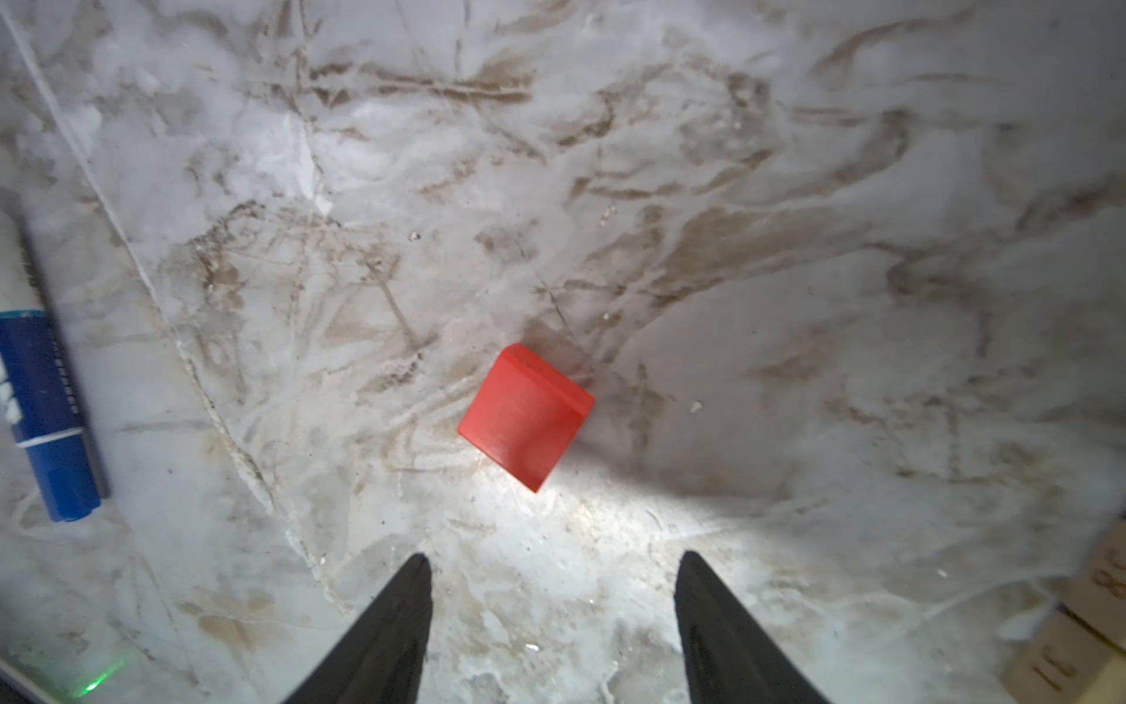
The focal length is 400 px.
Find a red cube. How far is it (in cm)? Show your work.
Position in the image: (526, 418)
Edge pixels: (492, 459), (556, 369)
Apparent size = sqrt((556 - 492)^2 + (459 - 369)^2) = 110 px
Physical size ≈ 3.1 cm
Depth = focal length * physical size / apparent size = 400 * 3.1 / 110 = 11.3 cm
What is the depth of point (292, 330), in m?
0.148
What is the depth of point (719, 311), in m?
0.112
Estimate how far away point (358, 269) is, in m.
0.138
